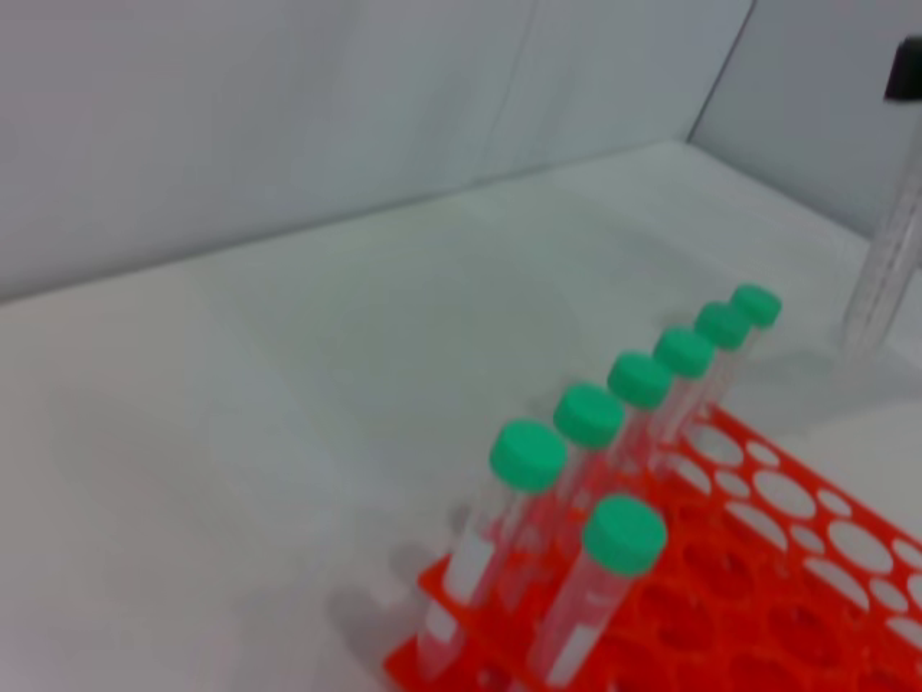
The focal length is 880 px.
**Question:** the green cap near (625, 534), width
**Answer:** About 2.0 centimeters.

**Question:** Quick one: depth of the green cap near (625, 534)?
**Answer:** About 22.9 centimeters.

